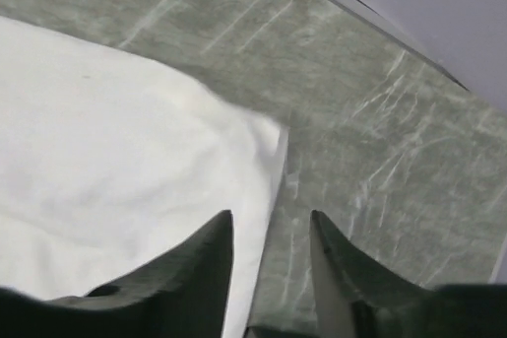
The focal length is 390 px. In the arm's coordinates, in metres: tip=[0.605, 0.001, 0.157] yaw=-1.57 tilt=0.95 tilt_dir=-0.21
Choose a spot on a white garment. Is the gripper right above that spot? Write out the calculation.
White garment: at (100, 154)
Where the gripper would land: (226, 205)
Gap right in the picture ≈ -0.084 m
Gap up in the picture ≈ 0.035 m
Picture right, in the arm's axes = (cos(yaw), sin(yaw)) = (cos(-1.57), sin(-1.57)) = (0.001, -1.000)
Picture up, in the arm's axes = (-sin(yaw), cos(yaw)) = (1.000, 0.001)
Move = gap right × picture right + gap up × picture up = -0.084 × (0.001, -1.000) + 0.035 × (1.000, 0.001) = (0.035, 0.084) m
New position = tip + move = (0.605, 0.001) + (0.035, 0.084) = (0.640, 0.085) m
Length of the move = √(0.035² + 0.084²) = 0.091 m
Lined up (within 0.02 m)? 0.091 ≥ 0.02, so no
